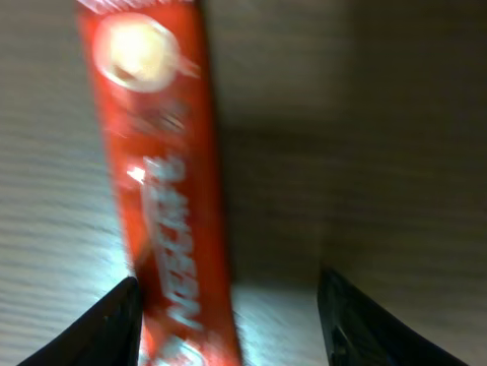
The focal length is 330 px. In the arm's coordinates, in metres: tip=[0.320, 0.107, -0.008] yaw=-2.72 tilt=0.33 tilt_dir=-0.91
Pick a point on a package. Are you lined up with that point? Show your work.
Package: at (144, 39)
Going straight down, the gripper lands at: (220, 302)
Gap right in the image: about -0.018 m
Gap up in the image: about 0.070 m
Image right, in the arm's axes = (cos(yaw), sin(yaw)) = (cos(-2.72), sin(-2.72)) = (-0.912, -0.409)
Image up, in the arm's axes = (-sin(yaw), cos(yaw)) = (0.409, -0.912)
Move = gap right * image right + gap up * image up = -0.018 * (-0.912, -0.409) + 0.070 * (0.409, -0.912) = (0.045, -0.056) m
Goal = tip + move = (0.320, 0.107) + (0.045, -0.056) = (0.365, 0.051) m
Length of the move = sqrt(0.045^2 + (-0.056)^2) = 0.072 m
Lined up (within 0.02 m)? 0.072 >= 0.02, so no
